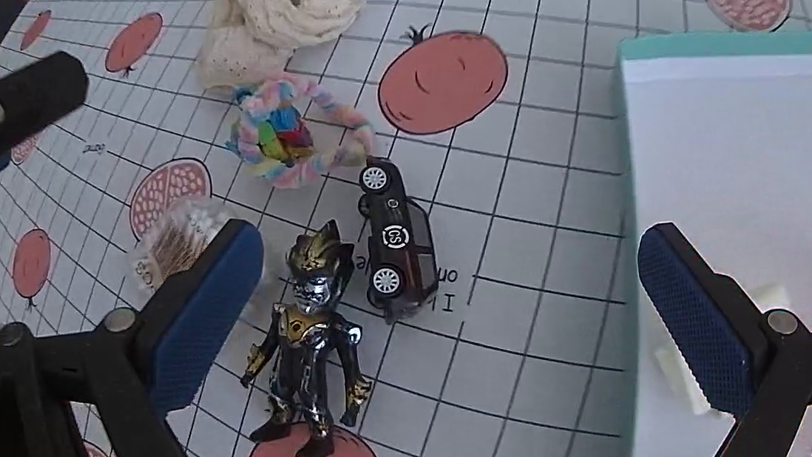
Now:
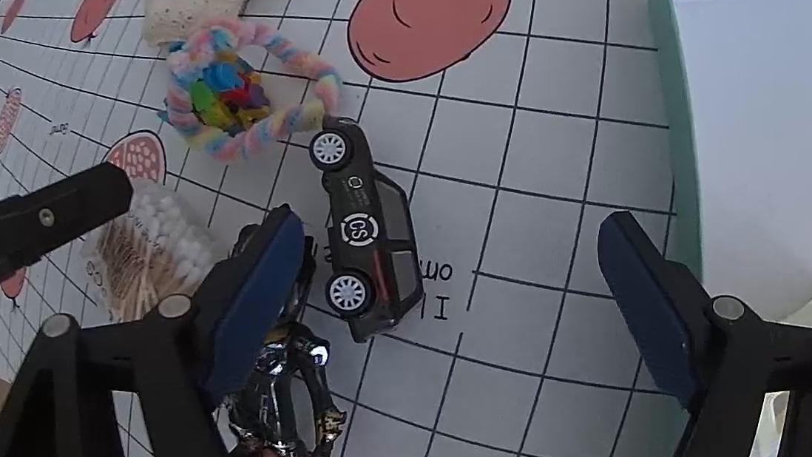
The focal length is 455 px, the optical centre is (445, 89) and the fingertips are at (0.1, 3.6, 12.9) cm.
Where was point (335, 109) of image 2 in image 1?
[372, 151]
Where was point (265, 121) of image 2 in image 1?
[317, 157]
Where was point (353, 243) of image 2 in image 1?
[391, 246]
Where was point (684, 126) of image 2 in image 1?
[629, 175]
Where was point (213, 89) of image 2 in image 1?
[276, 128]
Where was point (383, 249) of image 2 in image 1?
[412, 252]
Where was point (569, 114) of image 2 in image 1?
[548, 164]
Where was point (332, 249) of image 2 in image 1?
[371, 252]
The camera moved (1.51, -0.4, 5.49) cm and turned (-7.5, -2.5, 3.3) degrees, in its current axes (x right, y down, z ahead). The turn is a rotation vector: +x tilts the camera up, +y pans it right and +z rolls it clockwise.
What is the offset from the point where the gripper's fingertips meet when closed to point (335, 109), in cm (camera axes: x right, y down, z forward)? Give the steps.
In image 1: (372, 151)
Lens distortion: small
Corrected for the turn = (372, 151) rotated by (7.5, 2.5, -3.3) degrees = (395, 94)
Shift in x = 395 - 335 = 60 px
Pixels from centre = 395 - 445 = -50 px
Depth = (focal length · move right - pixels from centre · move ahead) / shift = (455 · 1.51 - (-50) · 5.49) / 60 = (687.05 - (-274.5)) / 60 = 961.55 / 60 = 16.0 cm
Right of the camera = (x - centre x) · depth / focal length = (335 - 445) · 16.0 / 455 = -3.9 cm
Down from the camera = (y - centre y) · depth / focal length = (109 - 89) · 16.0 / 455 = 0.7 cm
From the fingertips = (right, down, depth) - fingertips = (-3.9, 0.7, 16.0) - (0.1, 3.6, 12.9) = (-4.0, -2.9, 3.1) cm
Between the fingers? no
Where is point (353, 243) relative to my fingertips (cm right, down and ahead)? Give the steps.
In image 1: (391, 246)
Lens distortion: small
Corrected for the turn = (391, 246) rotated by (7.5, 2.5, -3.3) degrees = (420, 184)
Shift in x = 420 - 353 = 67 px
Pixels from centre = 420 - 445 = -25 px
Depth = (focal length · move right - pixels from centre · move ahead) / shift = (455 · 1.51 - (-25) · 5.49) / 67 = (687.05 - (-137.25)) / 67 = 824.3 / 67 = 12.3 cm
Right of the camera ≈ -2.6 cm
Down from the camera ≈ 4.4 cm
From the fingertips = (right, down, depth) - fingertips = (-2.6, 4.4, 12.3) - (0.1, 3.6, 12.9) = (-2.7, 0.8, -0.6) cm
Between the fingers? maybe
